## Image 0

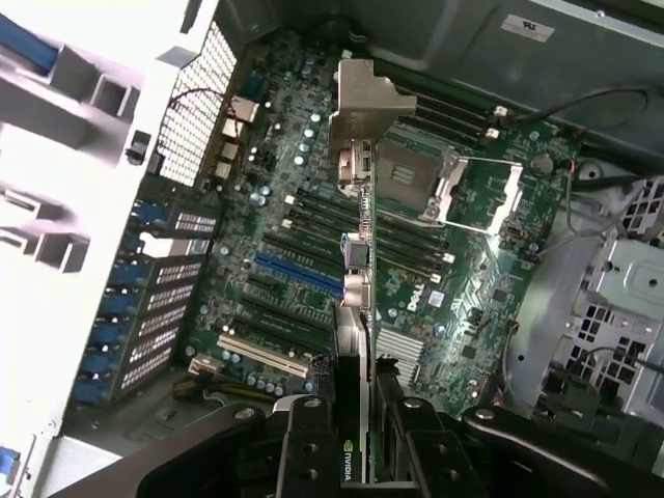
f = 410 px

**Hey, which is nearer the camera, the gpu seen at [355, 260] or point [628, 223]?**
the gpu seen at [355, 260]

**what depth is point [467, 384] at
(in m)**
0.373 m

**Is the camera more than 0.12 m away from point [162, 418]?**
yes

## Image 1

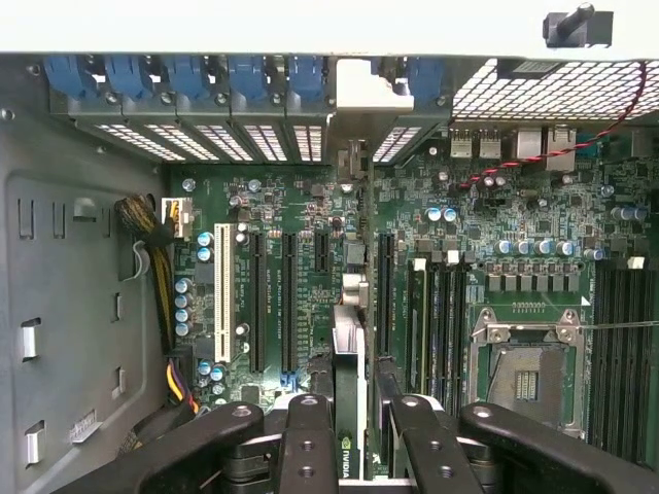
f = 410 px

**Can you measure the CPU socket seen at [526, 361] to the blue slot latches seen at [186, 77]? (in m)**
0.255 m

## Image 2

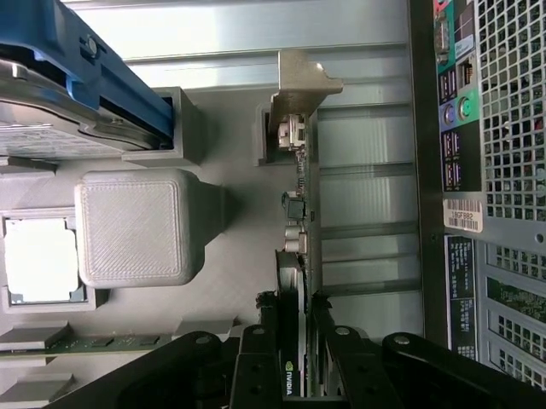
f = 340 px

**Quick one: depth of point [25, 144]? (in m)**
0.148 m

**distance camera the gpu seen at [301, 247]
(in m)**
0.150 m

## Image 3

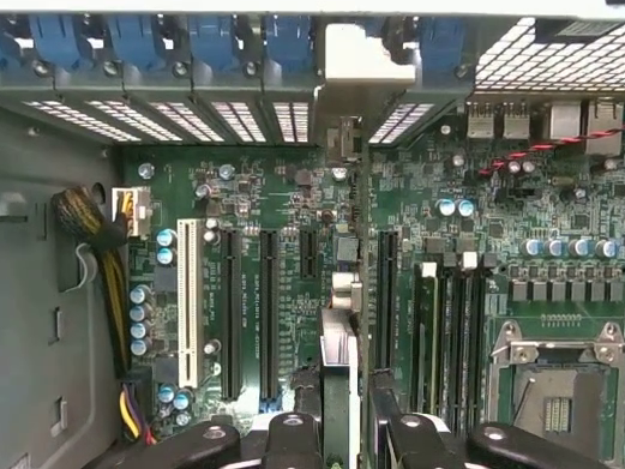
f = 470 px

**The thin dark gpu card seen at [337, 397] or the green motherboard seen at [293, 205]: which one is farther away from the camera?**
the green motherboard

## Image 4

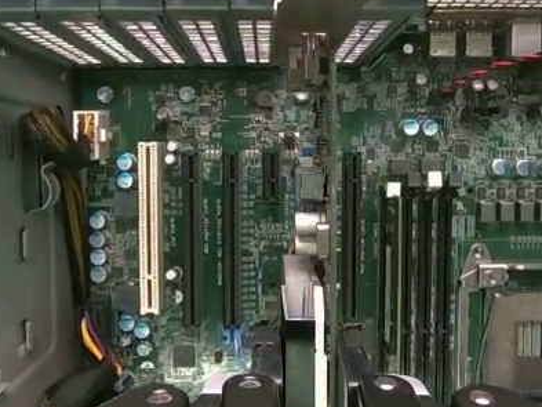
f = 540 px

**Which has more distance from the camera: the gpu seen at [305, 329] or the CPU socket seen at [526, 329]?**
the CPU socket

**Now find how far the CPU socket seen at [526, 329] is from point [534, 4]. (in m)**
0.163 m

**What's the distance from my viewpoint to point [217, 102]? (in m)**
0.277 m

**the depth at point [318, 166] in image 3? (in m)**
0.247 m

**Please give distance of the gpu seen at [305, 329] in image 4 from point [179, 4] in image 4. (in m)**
0.105 m

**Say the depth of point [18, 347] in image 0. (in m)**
0.404 m

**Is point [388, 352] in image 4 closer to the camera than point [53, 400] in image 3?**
no

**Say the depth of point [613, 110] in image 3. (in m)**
0.217 m

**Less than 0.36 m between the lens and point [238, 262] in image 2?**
yes

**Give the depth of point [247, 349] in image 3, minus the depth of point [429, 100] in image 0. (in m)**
-0.117 m

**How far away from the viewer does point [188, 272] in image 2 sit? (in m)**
0.081 m

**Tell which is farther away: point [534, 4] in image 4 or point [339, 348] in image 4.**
point [534, 4] in image 4

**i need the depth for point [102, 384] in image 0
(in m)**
0.270 m

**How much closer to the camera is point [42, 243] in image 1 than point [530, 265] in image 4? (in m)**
0.129 m

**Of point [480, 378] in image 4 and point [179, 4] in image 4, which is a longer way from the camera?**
point [480, 378] in image 4

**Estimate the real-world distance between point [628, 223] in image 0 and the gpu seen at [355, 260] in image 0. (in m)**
0.336 m

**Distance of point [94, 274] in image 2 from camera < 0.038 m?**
no

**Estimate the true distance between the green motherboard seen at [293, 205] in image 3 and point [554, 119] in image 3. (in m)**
0.132 m

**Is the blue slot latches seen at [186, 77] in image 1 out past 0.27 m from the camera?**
no

